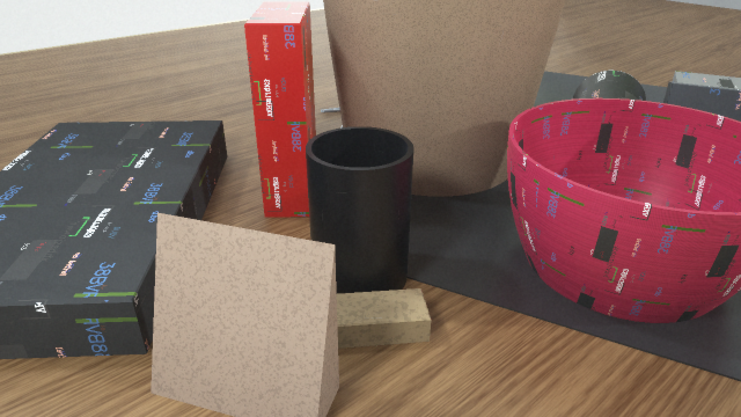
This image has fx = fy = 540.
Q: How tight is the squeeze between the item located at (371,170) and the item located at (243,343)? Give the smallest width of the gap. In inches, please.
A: 2.3
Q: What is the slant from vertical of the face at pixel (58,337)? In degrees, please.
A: 0
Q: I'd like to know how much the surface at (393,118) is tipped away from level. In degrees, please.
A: 82
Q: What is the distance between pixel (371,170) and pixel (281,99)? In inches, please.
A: 4.6
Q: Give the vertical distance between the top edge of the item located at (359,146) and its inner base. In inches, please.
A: 3.3
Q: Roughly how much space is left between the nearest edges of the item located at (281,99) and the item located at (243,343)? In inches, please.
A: 5.3
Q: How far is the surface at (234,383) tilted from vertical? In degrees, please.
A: 20
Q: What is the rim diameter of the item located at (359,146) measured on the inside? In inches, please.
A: 2.1
